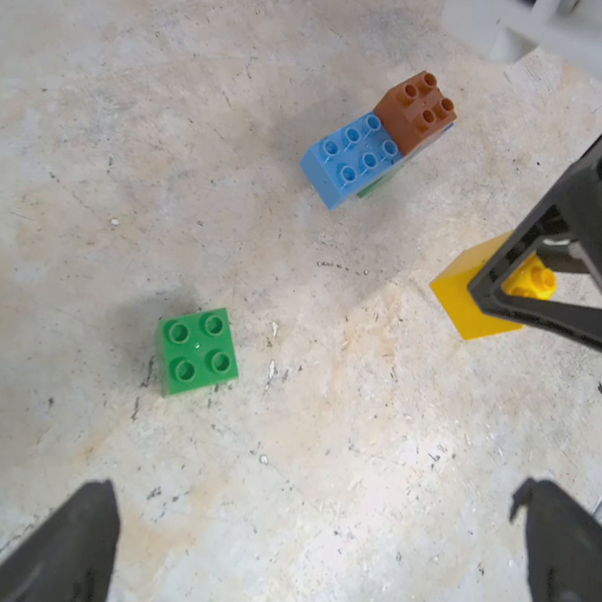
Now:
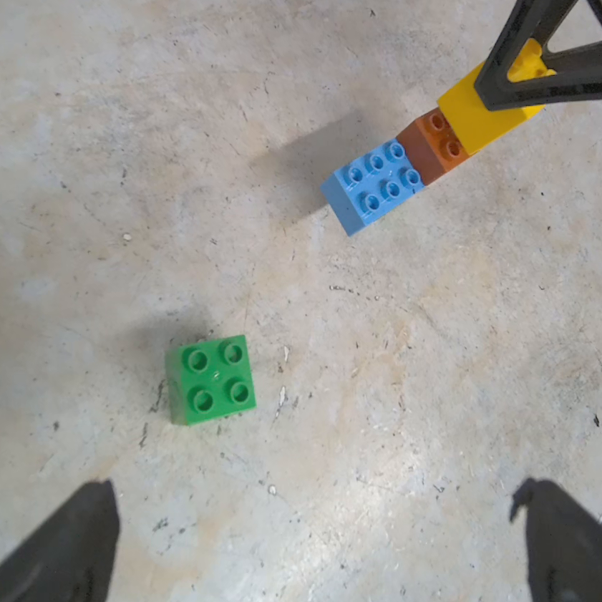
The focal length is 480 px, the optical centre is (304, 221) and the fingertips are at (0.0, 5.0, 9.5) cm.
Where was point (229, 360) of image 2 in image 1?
[210, 331]
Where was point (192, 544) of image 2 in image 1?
[186, 511]
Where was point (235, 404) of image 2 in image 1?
[216, 373]
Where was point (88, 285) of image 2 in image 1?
[78, 269]
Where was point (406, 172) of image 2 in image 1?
[383, 143]
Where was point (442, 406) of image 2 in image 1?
[436, 377]
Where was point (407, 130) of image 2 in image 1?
[383, 101]
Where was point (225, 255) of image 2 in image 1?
[212, 235]
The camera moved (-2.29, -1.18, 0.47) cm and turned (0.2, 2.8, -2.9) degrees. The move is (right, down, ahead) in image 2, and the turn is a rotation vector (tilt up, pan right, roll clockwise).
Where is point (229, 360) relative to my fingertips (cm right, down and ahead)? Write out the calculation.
Same point in image 1: (210, 331)
Lens distortion: small
Without the rotation = (210, 331) rotated by (-0.2, -2.8, 2.9) degrees = (180, 328)
Disparity in x = 180 - 229 = -49 px
Pixels from centre = 180 - 304 = -124 px
Depth = (focal length * move right - pixels from centre * move ahead) / disparity = (480 * (-2.29) - (-124) * 0.47) / (-49) = (-1099.2 - (-58.28)) / (-49) = -1040.92 / (-49) = 21.2 cm
Right of the camera: about -3.4 cm
Down from the camera: about 5.7 cm
Offset = (right, down, depth) - fingertips = (-3.4, 5.7, 21.2) - (0.0, 5.0, 9.5) = (-3.4, 0.7, 11.7) cm
If I closed now, would that point be between the fingertips? no
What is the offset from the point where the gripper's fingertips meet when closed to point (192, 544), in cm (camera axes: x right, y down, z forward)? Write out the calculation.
Same point in image 1: (186, 511)
Lens distortion: small
Without the rotation = (186, 511) rotated by (-0.2, -2.8, 2.9) degrees = (146, 510)
Disparity in x = 146 - 192 = -46 px
Pixels from centre = 146 - 304 = -158 px
Depth = (focal length * move right - pixels from centre * move ahead) / disparity = (480 * (-2.29) - (-158) * 0.47) / (-46) = (-1099.2 - (-74.26)) / (-46) = -1024.94 / (-46) = 22.3 cm
Right of the camera: about -5.3 cm
Down from the camera: about 14.0 cm
Offset = (right, down, depth) - fingertips = (-5.3, 14.0, 22.3) - (0.0, 5.0, 9.5) = (-5.3, 9.0, 12.8) cm
If I closed now, would that point be between the fingertips? no
